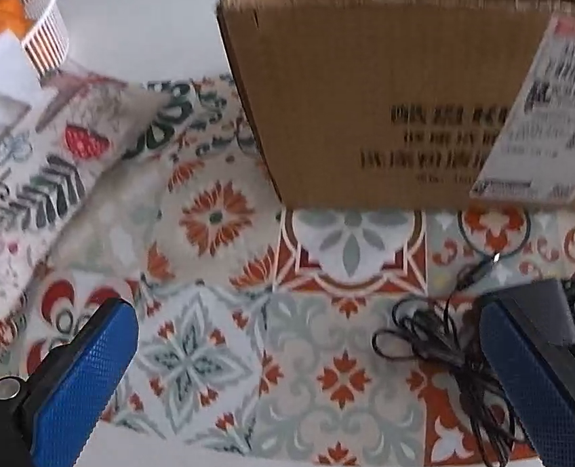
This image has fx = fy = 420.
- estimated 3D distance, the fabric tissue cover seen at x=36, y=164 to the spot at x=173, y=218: 11.5 centimeters
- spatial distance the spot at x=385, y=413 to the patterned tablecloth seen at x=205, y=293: 13.1 centimeters
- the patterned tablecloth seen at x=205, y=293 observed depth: 26.2 centimeters
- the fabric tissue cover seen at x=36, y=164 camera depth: 26.8 centimeters
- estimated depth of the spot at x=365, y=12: 13.4 centimeters
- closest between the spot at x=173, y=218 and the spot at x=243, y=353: the spot at x=243, y=353
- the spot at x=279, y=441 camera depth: 21.4 centimeters
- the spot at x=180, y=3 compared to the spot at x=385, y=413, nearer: the spot at x=385, y=413
